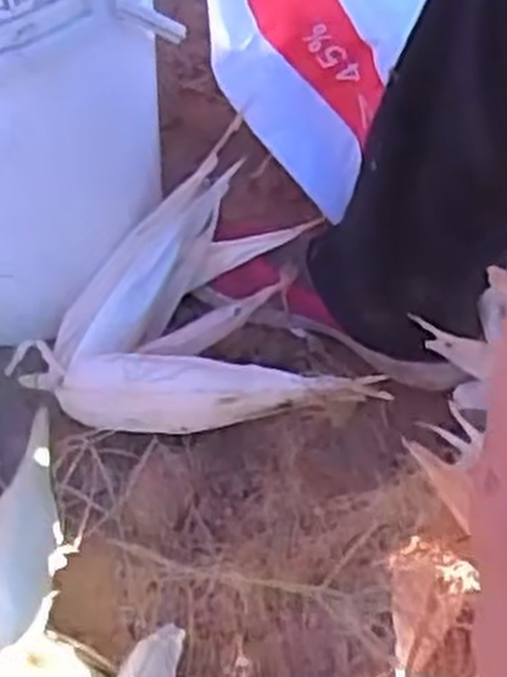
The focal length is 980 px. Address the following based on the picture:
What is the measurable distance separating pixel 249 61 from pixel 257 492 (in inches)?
13.15

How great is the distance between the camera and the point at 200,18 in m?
1.054

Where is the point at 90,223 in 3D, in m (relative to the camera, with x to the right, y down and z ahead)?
(-0.128, -0.091, 0.757)

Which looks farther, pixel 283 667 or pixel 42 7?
pixel 283 667

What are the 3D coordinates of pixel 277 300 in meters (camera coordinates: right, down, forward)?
(0.018, -0.031, 0.788)

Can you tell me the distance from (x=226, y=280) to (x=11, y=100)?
261 millimetres

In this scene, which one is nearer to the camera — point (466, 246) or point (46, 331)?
point (466, 246)

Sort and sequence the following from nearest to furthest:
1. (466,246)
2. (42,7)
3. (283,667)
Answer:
(42,7) < (466,246) < (283,667)

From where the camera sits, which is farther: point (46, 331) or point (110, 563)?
point (46, 331)

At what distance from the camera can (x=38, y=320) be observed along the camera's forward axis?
81.2cm

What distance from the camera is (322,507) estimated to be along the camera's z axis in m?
0.700

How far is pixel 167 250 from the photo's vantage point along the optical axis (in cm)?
76.2

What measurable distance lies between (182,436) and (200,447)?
0.016 m

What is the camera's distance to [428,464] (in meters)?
0.649

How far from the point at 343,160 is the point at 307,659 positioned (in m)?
0.389

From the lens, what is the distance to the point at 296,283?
768mm

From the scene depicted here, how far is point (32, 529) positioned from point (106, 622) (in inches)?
3.83

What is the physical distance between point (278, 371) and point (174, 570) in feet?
0.518

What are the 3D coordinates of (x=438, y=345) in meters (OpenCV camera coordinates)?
(0.120, 0.003, 0.665)

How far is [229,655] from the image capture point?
0.697 m

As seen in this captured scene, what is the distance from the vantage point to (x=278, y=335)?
30.88 inches

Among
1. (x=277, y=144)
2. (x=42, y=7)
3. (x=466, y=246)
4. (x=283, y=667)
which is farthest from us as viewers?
(x=277, y=144)

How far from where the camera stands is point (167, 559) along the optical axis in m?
0.709
